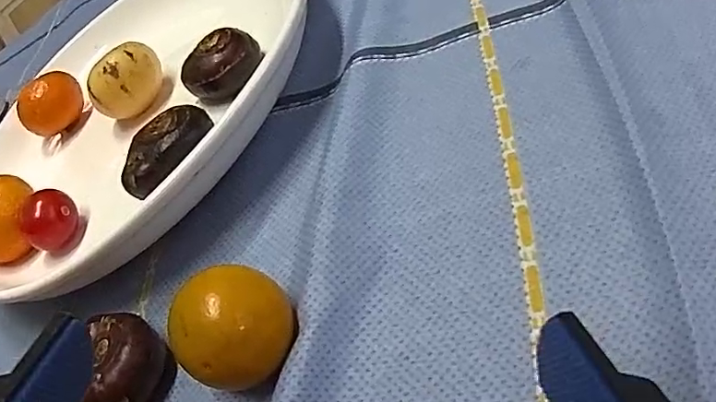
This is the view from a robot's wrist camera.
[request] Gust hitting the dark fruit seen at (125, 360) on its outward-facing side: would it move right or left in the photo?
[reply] right
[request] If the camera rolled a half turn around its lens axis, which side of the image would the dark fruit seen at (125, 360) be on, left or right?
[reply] right
